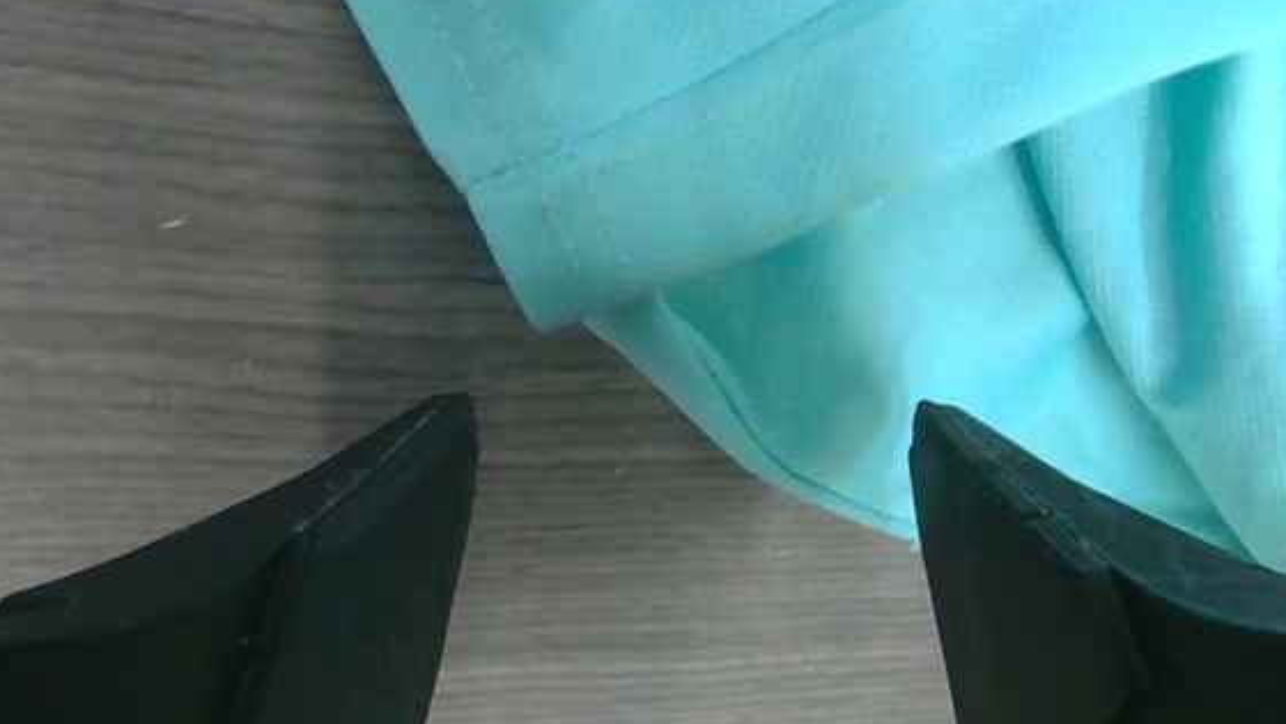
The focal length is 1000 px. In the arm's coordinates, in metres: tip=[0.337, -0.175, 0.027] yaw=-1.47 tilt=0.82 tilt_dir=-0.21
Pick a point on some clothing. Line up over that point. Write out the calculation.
Clothing: pixel (834, 51)
Going straight down, the gripper lands at: (678, 422)
Offset right in the picture ≈ 0.015 m
Offset up in the picture ≈ 0.054 m
Picture right, in the arm's axes = (cos(yaw), sin(yaw)) = (cos(-1.47), sin(-1.47)) = (0.101, -0.995)
Picture up, in the arm's axes = (-sin(yaw), cos(yaw)) = (0.995, 0.101)
Move = offset right * picture right + offset up * picture up = 0.015 * (0.101, -0.995) + 0.054 * (0.995, 0.101) = (0.055, -0.009) m
Goal = tip + move = (0.337, -0.175) + (0.055, -0.009) = (0.392, -0.184) m
Length of the move = sqrt(0.055^2 + (-0.009)^2) = 0.056 m
Lined up before the move (within 0.02 m)? 0.056 >= 0.02, so no
